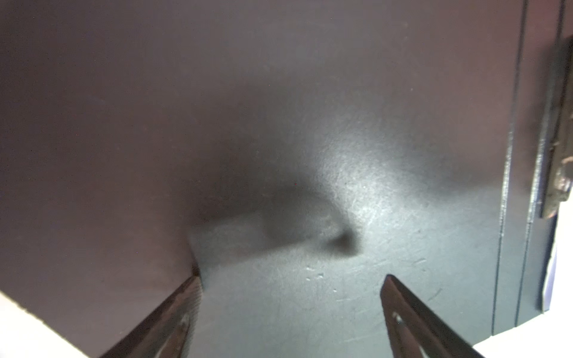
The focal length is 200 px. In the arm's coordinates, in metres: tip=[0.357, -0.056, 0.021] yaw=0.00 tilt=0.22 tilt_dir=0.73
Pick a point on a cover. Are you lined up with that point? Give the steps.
Cover: pixel (278, 123)
Where the gripper would land: (283, 275)
Offset right in the image ~ -0.002 m
Offset up in the image ~ 0.071 m
Image right, in the arm's axes = (cos(yaw), sin(yaw)) = (cos(0.00), sin(0.00)) = (1.000, 0.000)
Image up, in the arm's axes = (-sin(yaw), cos(yaw)) = (0.000, 1.000)
Move = offset right * image right + offset up * image up = -0.002 * (1.000, 0.000) + 0.071 * (0.000, 1.000) = (-0.002, 0.071) m
New position = tip + move = (0.357, -0.056) + (-0.002, 0.071) = (0.355, 0.015) m
Distance to move = sqrt((-0.002)**2 + 0.071**2) = 0.071 m
Lined up (within 0.02 m)? 0.071 >= 0.02, so no
